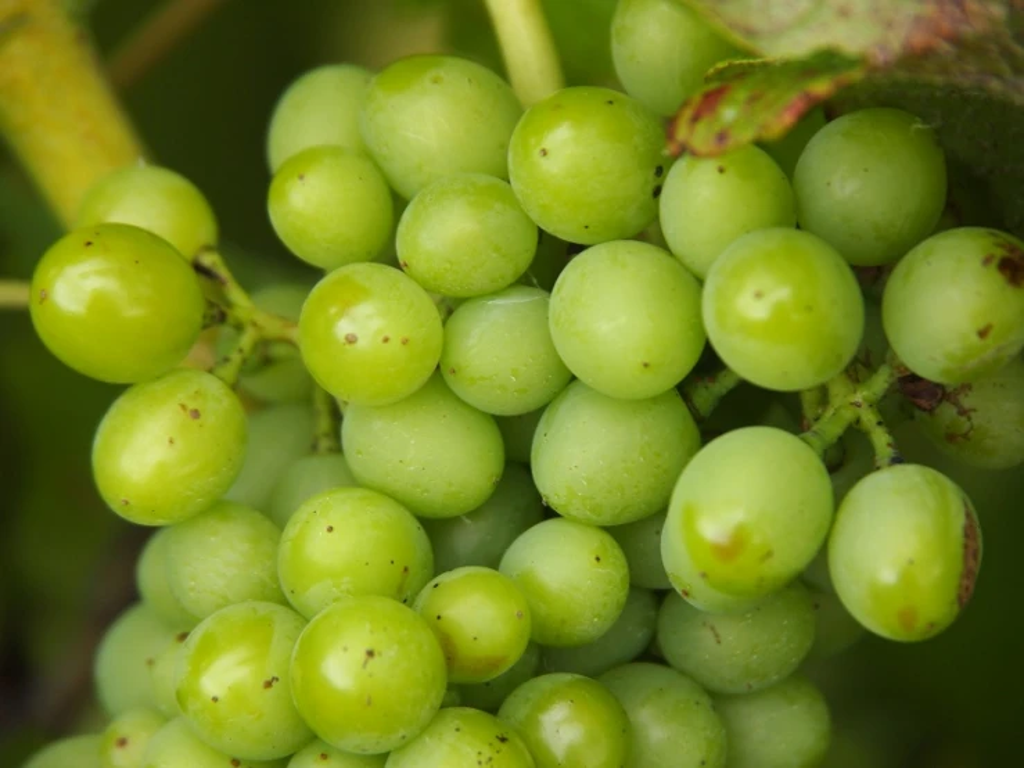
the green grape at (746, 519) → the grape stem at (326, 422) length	0.053 meters
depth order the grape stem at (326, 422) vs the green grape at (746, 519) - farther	the grape stem
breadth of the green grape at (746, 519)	0.016 meters
